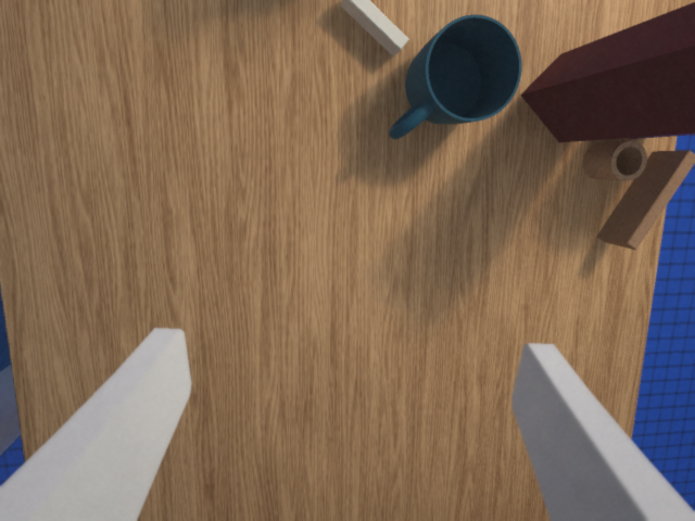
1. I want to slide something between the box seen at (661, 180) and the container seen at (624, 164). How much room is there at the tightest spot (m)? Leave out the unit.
0.025
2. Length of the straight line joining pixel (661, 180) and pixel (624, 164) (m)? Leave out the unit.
0.034
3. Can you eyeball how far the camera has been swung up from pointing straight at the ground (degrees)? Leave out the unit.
14
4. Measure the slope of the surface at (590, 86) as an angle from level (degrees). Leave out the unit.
90
